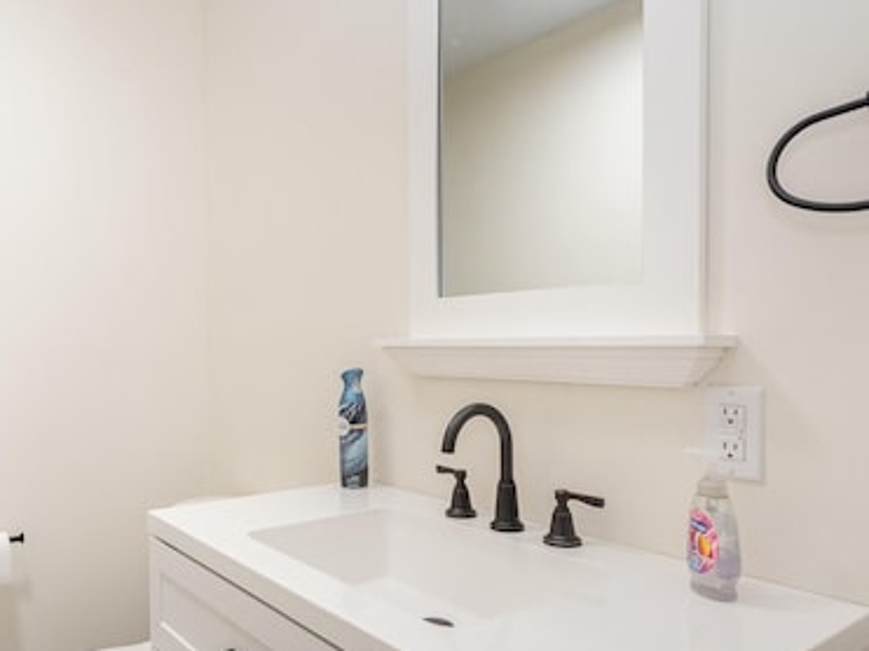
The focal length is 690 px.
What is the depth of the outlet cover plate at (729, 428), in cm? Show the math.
Endpoints: (734, 386), (732, 479)
Real size ~ 12.7 cm
Size in the image = sqrt((734 - 732)**2 + (479 - 386)**2) = 93 px
Depth = focal length * real size / size in the image = 690 * 12.7 / 93 = 94.2 cm
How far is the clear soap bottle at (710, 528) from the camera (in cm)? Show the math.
Endpoints: (714, 470), (713, 599)
Real size ~ 16.1 cm
Size in the image = sqrt((714 - 713)**2 + (599 - 470)**2) = 129 px
Depth = focal length * real size / size in the image = 690 * 16.1 / 129 = 86.1 cm
